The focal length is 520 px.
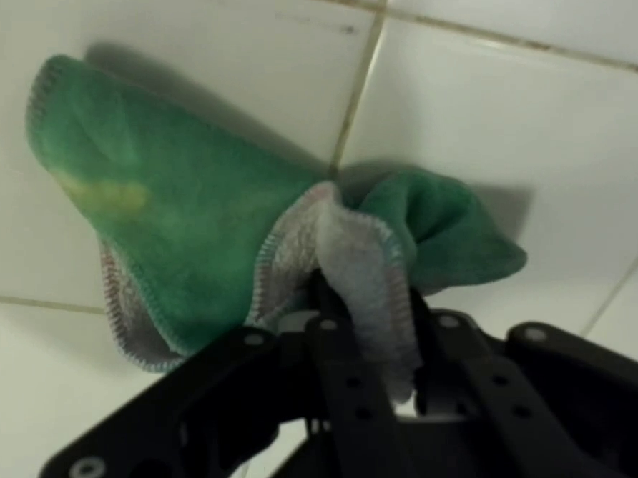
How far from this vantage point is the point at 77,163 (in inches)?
5.27

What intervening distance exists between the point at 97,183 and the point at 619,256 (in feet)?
0.549

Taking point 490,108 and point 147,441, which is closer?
point 147,441

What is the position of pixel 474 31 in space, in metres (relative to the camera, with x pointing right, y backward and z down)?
(0.039, -0.136, -0.052)

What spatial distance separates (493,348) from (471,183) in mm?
56

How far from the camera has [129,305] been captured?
166 mm

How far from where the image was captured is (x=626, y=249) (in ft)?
0.602

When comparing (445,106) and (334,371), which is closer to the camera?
(334,371)

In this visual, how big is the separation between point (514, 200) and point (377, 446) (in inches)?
4.32

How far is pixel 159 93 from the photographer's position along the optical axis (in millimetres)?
134

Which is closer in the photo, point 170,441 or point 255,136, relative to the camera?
point 170,441

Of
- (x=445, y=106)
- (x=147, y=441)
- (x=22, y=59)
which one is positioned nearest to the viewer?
(x=147, y=441)

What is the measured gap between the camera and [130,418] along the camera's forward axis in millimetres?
92

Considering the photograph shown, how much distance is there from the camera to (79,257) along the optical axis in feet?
0.526

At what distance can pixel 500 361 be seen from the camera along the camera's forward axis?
10.7 cm

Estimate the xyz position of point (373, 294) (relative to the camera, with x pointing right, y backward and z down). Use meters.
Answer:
(0.014, -0.140, 0.015)

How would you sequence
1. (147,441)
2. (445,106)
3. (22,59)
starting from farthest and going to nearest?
(445,106)
(22,59)
(147,441)

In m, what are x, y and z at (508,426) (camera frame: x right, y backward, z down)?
(0.030, -0.088, 0.030)

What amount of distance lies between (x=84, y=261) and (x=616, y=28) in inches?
6.40

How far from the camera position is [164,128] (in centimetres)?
13.5

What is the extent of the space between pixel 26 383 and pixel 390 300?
14.4cm

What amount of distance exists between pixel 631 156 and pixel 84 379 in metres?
0.197

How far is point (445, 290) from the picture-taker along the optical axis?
0.609 feet
